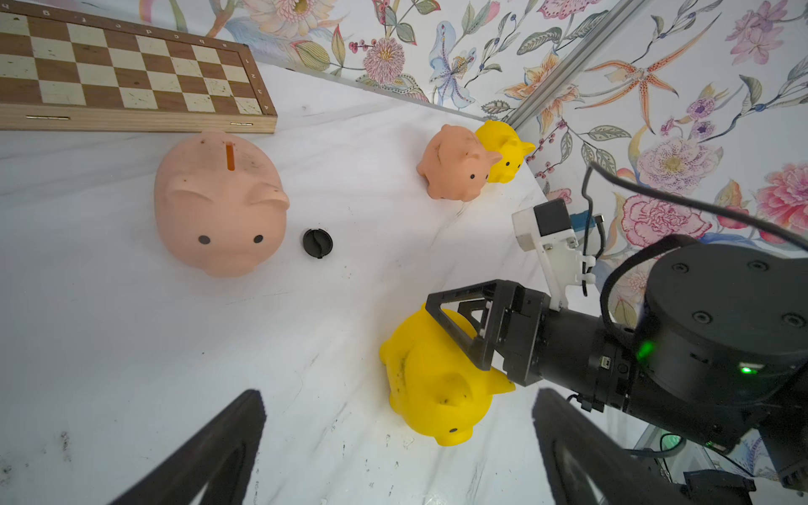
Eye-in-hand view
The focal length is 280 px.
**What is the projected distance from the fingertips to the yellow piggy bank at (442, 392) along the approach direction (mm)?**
94 mm

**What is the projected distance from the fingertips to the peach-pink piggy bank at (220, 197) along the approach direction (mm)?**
137 mm

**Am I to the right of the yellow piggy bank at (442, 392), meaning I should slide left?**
No

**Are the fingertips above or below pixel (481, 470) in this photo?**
Above

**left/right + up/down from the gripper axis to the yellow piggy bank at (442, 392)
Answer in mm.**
Right by 34 mm and down by 116 mm

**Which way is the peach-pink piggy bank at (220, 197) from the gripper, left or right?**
Left

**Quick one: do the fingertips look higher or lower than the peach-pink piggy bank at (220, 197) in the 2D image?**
Lower

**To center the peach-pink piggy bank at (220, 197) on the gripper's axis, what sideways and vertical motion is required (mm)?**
Left by 131 mm and up by 25 mm

